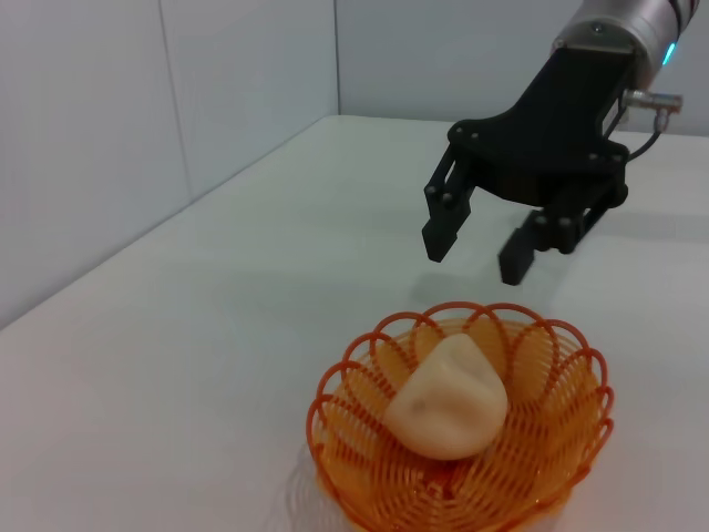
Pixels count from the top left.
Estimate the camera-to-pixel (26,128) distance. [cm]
44.8
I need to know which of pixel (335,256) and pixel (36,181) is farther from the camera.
pixel (335,256)
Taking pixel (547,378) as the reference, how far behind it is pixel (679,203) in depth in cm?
26.3
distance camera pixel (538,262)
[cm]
53.8
